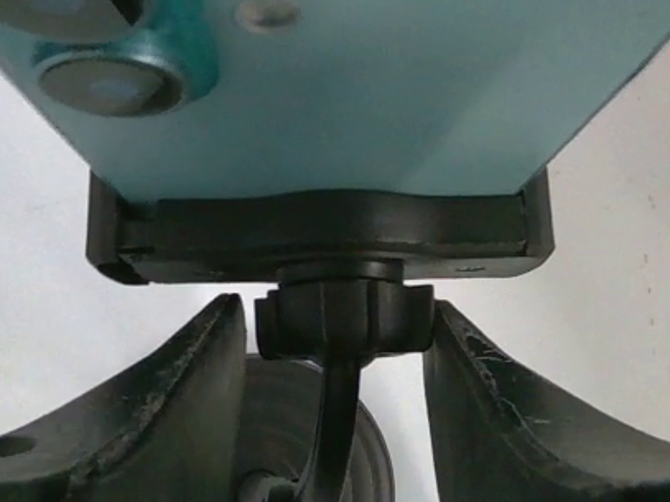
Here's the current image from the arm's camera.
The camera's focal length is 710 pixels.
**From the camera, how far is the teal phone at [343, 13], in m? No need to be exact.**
0.07 meters

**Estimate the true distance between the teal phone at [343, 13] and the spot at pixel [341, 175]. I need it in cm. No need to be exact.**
5 centimeters

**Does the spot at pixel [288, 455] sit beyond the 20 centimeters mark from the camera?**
yes

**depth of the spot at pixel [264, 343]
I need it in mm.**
133 millimeters

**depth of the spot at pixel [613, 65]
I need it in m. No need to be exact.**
0.08 meters

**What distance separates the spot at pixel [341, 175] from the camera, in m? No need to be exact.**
0.11 meters

